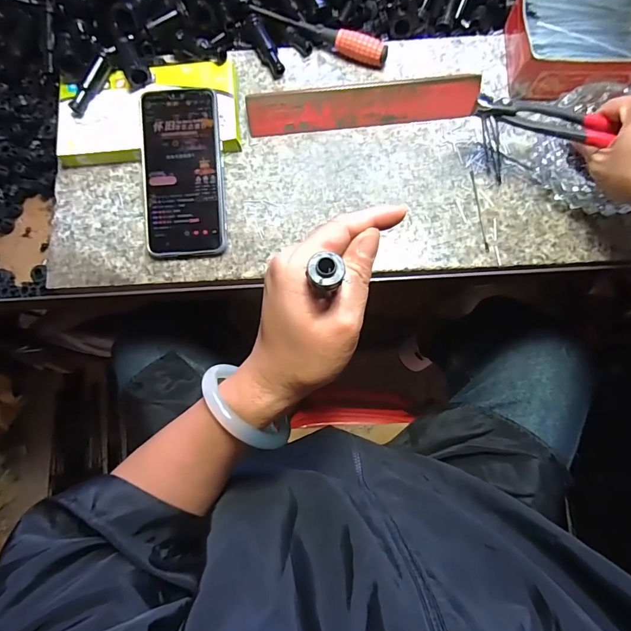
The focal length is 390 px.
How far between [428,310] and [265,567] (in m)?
0.746

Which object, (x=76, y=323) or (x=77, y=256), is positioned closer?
(x=77, y=256)

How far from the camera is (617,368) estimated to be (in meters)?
1.053

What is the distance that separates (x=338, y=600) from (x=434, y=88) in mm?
433

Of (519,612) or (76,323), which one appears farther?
(76,323)

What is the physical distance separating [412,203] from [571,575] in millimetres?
321

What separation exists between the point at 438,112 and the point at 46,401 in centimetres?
127.2

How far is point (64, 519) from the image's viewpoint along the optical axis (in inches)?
10.52

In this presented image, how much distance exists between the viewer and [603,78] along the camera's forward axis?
1.217 feet

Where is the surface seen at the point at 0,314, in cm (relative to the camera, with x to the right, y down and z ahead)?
(-50.6, -0.2, 63.7)

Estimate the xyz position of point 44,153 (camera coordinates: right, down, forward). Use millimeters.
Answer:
(-286, -172, 418)

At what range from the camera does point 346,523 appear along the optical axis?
0.874ft

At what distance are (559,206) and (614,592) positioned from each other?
314 mm

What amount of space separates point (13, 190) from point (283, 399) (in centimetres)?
40.1

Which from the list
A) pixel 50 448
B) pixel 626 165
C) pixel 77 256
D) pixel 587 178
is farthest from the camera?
pixel 50 448

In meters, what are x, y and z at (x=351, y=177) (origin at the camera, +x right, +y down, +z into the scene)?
(0.036, -0.139, 0.392)

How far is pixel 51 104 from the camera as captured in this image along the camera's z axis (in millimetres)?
421

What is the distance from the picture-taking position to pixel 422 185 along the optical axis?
386mm

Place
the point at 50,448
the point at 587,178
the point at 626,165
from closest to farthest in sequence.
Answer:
the point at 626,165, the point at 587,178, the point at 50,448

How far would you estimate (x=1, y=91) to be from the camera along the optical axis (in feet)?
1.406

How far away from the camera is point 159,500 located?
256mm

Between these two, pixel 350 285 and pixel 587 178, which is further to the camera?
pixel 587 178

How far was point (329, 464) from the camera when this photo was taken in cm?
41.0
